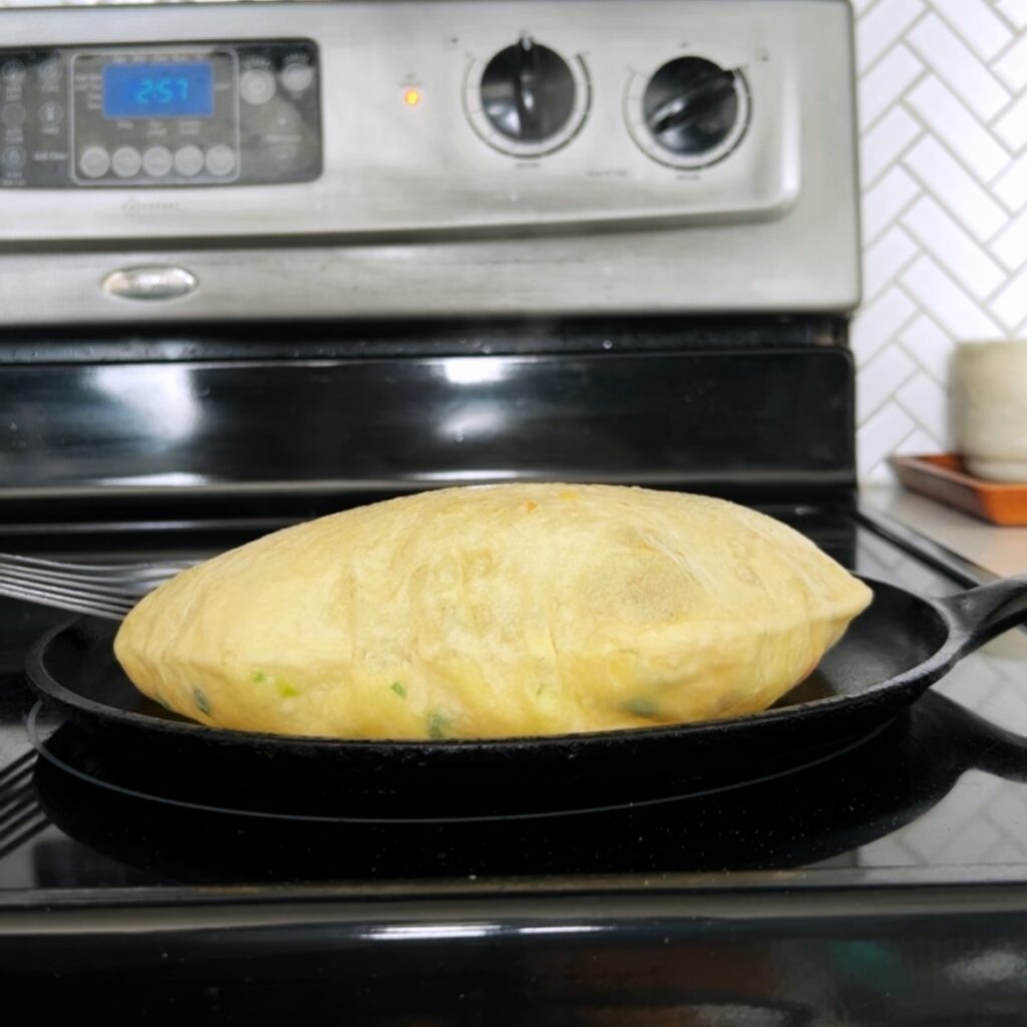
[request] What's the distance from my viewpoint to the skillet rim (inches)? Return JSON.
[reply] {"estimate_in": 20.2}
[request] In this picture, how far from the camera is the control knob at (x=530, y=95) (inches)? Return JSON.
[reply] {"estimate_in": 33.1}
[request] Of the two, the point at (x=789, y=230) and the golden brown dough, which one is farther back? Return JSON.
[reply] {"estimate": "point at (x=789, y=230)"}
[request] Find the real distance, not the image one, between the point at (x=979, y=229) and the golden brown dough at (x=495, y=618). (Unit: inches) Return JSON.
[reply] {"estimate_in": 19.0}
